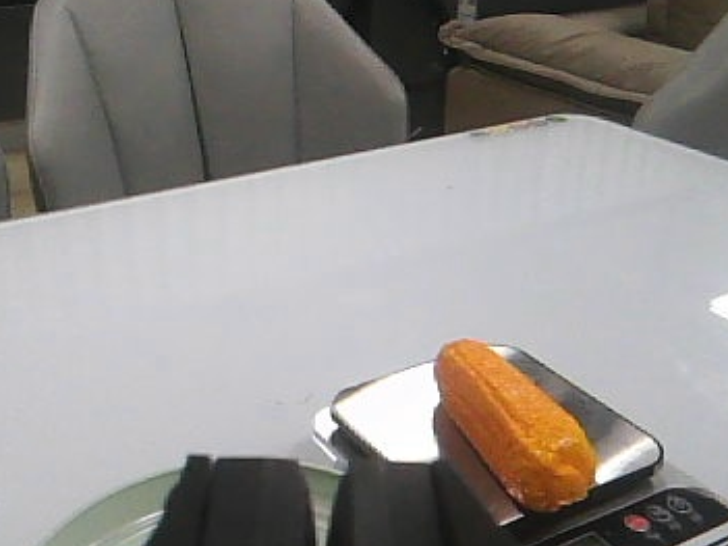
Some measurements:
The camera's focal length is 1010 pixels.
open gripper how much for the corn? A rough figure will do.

2 in

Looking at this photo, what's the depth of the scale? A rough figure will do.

20 in

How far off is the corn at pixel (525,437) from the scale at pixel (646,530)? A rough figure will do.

3 in

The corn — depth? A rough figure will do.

19 in

